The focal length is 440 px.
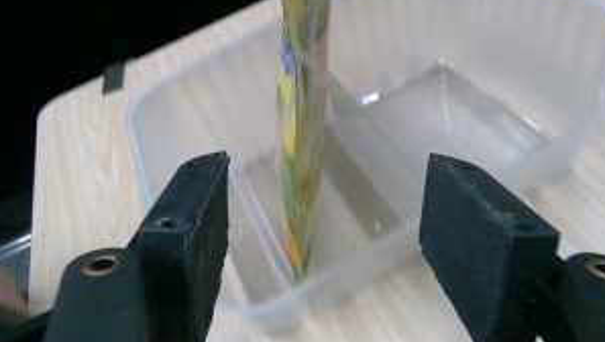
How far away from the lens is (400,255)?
0.237 meters

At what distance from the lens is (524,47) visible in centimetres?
26.9

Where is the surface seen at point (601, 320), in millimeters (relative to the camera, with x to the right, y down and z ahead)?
(37, 19, 57)

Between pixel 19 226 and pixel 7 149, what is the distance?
0.290 metres

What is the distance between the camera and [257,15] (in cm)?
45.2

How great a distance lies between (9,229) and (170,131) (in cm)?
113.6

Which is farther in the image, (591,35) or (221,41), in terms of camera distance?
(221,41)

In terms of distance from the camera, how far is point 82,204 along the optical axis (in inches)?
13.67

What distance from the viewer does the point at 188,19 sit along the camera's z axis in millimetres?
910

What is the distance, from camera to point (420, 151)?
298 millimetres

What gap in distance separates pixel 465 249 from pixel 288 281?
7.61 inches

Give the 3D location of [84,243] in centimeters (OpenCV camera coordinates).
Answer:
(-16.2, 5.4, 32.2)

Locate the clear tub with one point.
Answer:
(504, 51)

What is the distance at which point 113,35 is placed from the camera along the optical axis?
2.874 feet

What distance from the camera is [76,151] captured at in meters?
0.390

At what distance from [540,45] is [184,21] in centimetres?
80.0

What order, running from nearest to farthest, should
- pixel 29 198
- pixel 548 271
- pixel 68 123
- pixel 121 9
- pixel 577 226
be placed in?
pixel 548 271 < pixel 577 226 < pixel 68 123 < pixel 121 9 < pixel 29 198

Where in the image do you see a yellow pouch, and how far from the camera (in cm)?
(306, 82), 14.5 cm

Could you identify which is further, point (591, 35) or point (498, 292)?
point (591, 35)
